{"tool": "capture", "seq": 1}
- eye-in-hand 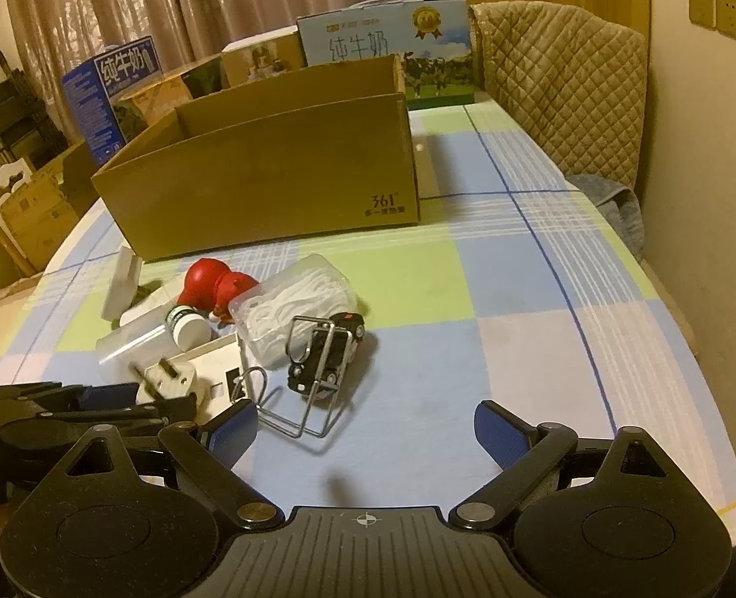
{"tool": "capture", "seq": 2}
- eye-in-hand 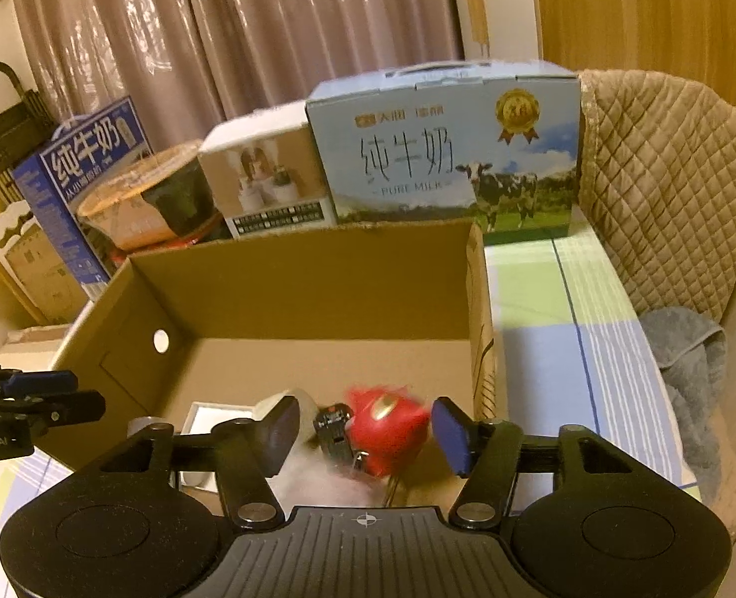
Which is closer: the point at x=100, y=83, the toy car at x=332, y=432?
toy car at x=332, y=432
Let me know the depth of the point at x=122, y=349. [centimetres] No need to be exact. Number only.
31
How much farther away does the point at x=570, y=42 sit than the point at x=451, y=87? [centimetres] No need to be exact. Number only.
6
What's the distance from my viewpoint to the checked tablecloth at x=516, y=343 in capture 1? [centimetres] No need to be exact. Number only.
24
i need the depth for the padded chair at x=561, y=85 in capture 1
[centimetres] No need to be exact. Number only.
60
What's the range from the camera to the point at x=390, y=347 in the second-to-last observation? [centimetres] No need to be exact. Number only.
25
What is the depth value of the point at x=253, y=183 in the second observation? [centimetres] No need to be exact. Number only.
38
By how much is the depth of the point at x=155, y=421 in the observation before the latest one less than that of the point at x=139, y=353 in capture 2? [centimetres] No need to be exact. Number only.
17
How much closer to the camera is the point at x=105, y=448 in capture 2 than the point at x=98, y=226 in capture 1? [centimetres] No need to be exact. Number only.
25
